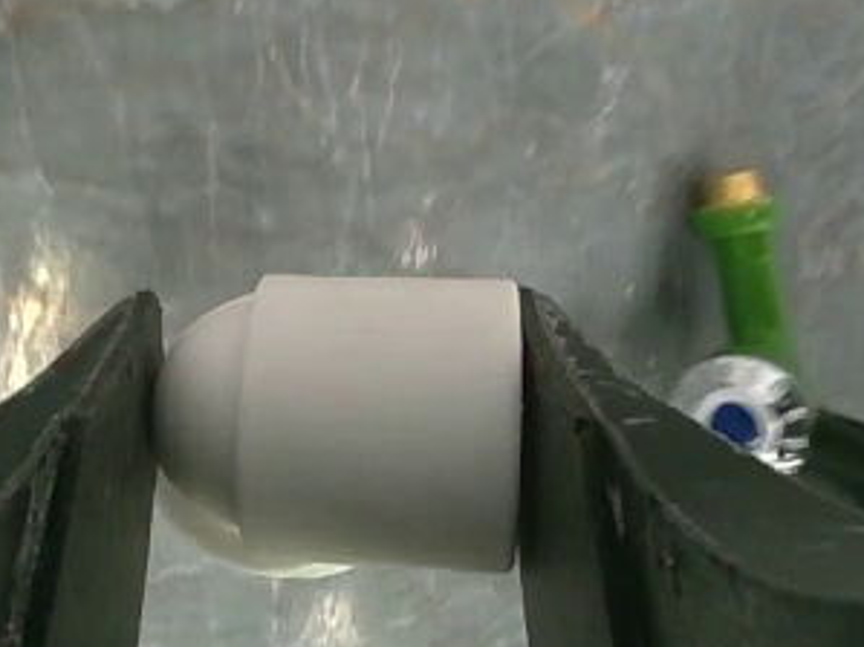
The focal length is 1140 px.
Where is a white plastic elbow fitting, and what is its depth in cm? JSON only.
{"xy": [339, 414], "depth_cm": 12.7}
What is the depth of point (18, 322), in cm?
25.9
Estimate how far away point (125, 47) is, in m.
0.268
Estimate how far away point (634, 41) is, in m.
0.356
